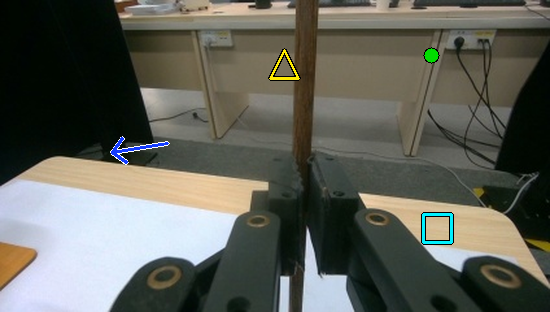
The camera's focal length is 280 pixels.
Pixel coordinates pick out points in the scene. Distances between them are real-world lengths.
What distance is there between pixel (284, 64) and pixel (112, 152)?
1.07 meters.
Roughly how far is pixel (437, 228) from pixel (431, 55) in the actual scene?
1.20 meters.
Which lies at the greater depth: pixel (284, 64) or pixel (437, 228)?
Pixel (284, 64).
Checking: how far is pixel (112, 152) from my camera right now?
1.57 meters.
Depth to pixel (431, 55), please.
1.29 meters.
